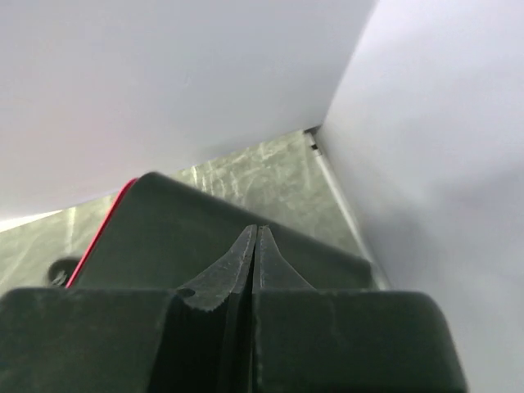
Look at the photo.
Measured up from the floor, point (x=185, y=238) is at 7.3 in.
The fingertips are 10.4 in off the floor.
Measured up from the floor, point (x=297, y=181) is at 0.0 in.
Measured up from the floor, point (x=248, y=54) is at 6.6 in.
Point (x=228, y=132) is 1.9 in above the floor.
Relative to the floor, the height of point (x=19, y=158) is 4.1 in.
